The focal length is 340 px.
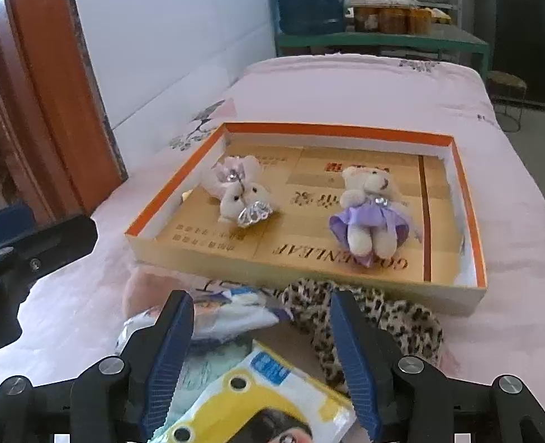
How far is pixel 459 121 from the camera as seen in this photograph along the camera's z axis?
0.469 meters

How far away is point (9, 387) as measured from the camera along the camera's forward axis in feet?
0.199

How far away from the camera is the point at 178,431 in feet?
0.475

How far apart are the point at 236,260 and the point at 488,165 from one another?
0.337 meters

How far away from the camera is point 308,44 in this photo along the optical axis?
1151 mm

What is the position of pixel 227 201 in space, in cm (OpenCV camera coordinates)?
(-4.0, -1.8, 30.8)

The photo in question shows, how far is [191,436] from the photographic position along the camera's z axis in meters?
0.144

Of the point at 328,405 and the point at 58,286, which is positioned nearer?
the point at 328,405

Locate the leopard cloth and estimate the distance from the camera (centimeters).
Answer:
[382, 318], 20.3 centimeters

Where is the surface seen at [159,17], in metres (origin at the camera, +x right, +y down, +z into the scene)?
(-0.182, -0.329, 0.468)

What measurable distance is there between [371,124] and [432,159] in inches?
4.89

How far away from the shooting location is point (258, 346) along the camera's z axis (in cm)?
19.6

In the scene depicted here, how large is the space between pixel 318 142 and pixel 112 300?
299mm

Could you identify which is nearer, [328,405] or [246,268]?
[328,405]

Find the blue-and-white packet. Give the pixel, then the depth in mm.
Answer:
(227, 306), 202 mm

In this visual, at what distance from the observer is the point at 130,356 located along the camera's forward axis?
0.082 metres

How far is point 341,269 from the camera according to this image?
275 millimetres

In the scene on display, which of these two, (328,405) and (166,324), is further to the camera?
(328,405)

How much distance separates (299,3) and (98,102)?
1.047 metres
